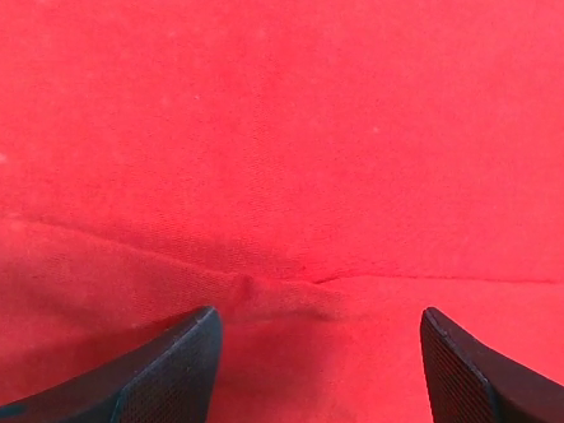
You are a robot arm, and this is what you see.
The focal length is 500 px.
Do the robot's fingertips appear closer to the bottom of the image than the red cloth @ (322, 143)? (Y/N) Y
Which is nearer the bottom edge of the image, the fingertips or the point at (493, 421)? the point at (493, 421)
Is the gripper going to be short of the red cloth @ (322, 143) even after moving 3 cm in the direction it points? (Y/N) Y
